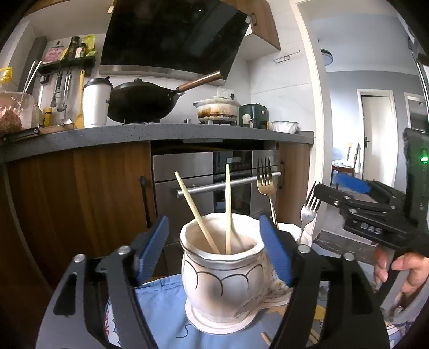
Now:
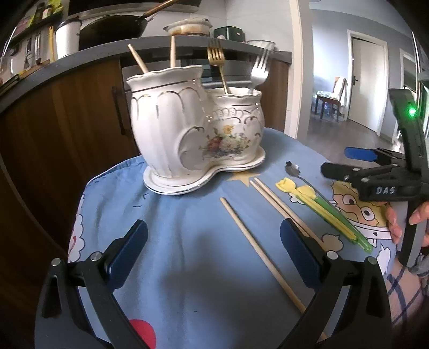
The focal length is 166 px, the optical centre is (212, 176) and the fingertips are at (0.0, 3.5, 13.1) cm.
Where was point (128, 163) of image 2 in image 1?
[163, 282]
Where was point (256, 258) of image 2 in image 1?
out of view
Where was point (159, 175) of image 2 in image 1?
[204, 316]
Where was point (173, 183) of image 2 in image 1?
[219, 325]
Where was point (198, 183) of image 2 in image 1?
[243, 326]
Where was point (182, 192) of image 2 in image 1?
[228, 333]
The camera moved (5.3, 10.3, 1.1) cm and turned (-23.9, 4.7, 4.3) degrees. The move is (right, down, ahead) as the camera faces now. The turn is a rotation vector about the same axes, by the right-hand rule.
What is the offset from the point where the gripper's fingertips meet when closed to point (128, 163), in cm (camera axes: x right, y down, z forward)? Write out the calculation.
Match in image 1: (163, 282)
Lens distortion: too large to triangulate
Estimated depth: about 26.7 cm
Right of the camera: about -14.9 cm
Down from the camera: about -2.2 cm
Offset = (right, down, depth) - fingertips = (-14.9, -2.2, 26.7) - (0.0, 3.5, 13.1) = (-14.9, -5.7, 13.6) cm
Would closing now pinch that exact spot? no
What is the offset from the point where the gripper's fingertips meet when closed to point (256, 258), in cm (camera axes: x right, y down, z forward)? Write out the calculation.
Match in image 1: out of view, so can't triangulate
Estimated depth: about 13.5 cm
Right of the camera: about 4.0 cm
Down from the camera: about 7.6 cm
Offset = (right, down, depth) - fingertips = (4.0, 7.6, 13.5) - (0.0, 3.5, 13.1) = (4.0, 4.1, 0.4) cm
Would closing now pinch that exact spot? no
